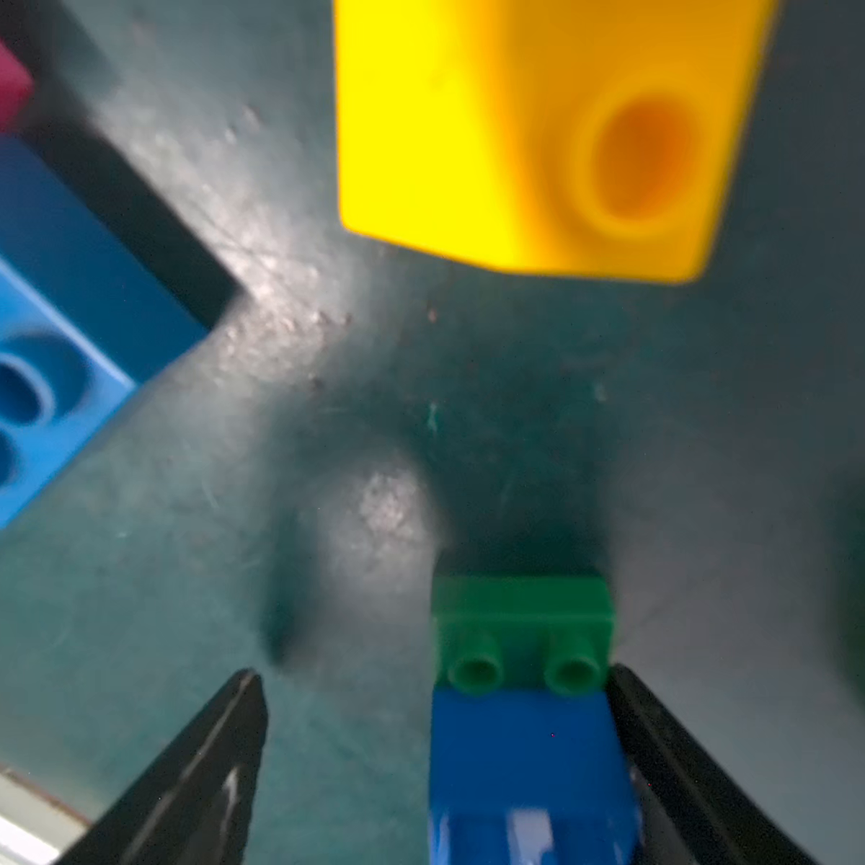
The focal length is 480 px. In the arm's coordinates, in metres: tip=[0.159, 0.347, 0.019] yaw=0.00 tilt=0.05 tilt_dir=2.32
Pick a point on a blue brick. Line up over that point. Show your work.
Blue brick: at (530, 755)
Spot straight below the gripper: (421, 663)
Gap right in the picture ≈ 0.018 m
Gap up in the picture ≈ 0.009 m (measured parallel to the ground, though from here the point appears below the landing spot)
Picture right, in the arm's axes = (cos(yaw), sin(yaw)) = (cos(0.00), sin(0.00)) = (1.000, 0.000)
Picture up, in the arm's axes = (-sin(yaw), cos(yaw)) = (0.000, 1.000)
Move = gap right × picture right + gap up × picture up = 0.018 × (1.000, 0.000) + 0.009 × (0.000, 1.000) = (0.018, 0.009) m
Target = tip + move = (0.159, 0.347) + (0.018, 0.009) = (0.177, 0.356) m
Distance to move = √(0.018² + 0.009²) = 0.02012 m
Lined up to begin with (within 0.02 m)? 0.02012 ≥ 0.02, so no
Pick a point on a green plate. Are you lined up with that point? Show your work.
Green plate: at (522, 613)
Spot straight below the gripper: (421, 663)
Gap right in the picture ≈ 0.017 m
Gap up in the picture ≈ 0.025 m
Picture right, in the arm's axes = (cos(yaw), sin(yaw)) = (cos(0.00), sin(0.00)) = (1.000, 0.000)
Picture up, in the arm's axes = (-sin(yaw), cos(yaw)) = (0.000, 1.000)
Move = gap right × picture right + gap up × picture up = 0.017 × (1.000, 0.000) + 0.025 × (0.000, 1.000) = (0.017, 0.025) m
Target = tip + move = (0.159, 0.347) + (0.017, 0.025) = (0.176, 0.372) m
Distance to move = √(0.017² + 0.025²) = 0.030 m
Lined up (within 0.02 m)? 0.030 ≥ 0.02, so no
